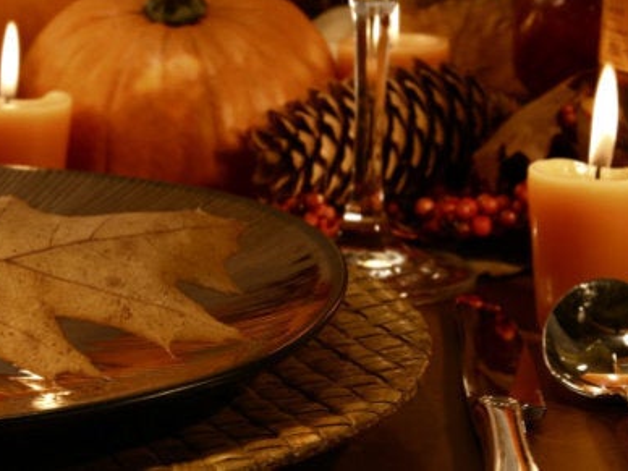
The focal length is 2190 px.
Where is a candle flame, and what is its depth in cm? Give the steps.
Pixel: (604, 118)
Opposite edges: (599, 167), (609, 63)
Apparent size = √((609 − 599)² + (167 − 63)²) = 104 px
Physical size ≈ 3.6 cm
Distance = focal length × physical size / apparent size = 2190 × 3.6 / 104 = 75.8 cm
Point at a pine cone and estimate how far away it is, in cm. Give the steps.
Pixel: (410, 138)
Opposite edges: (258, 161), (494, 115)
Apparent size = √((494 − 258)² + (161 − 115)²) = 240 px
Physical size ≈ 9.8 cm
Distance = focal length × physical size / apparent size = 2190 × 9.8 / 240 = 89.4 cm
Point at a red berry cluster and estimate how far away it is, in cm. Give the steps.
Pixel: (471, 214)
Opposite edges: (415, 217), (526, 209)
Apparent size = √((526 − 415)² + (217 − 209)²) = 111 px
Physical size ≈ 4.3 cm
Distance = focal length × physical size / apparent size = 2190 × 4.3 / 111 = 84.8 cm
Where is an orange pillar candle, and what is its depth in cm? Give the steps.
Pixel: (596, 214)
Opposite edges: (541, 324), (612, 72)
Apparent size = √((612 − 541)² + (324 − 72)²) = 262 px
Physical size ≈ 9.0 cm
Distance = focal length × physical size / apparent size = 2190 × 9.0 / 262 = 75.2 cm
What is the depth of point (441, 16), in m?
1.04
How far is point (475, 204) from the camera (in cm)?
84.6
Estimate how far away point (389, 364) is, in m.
0.65
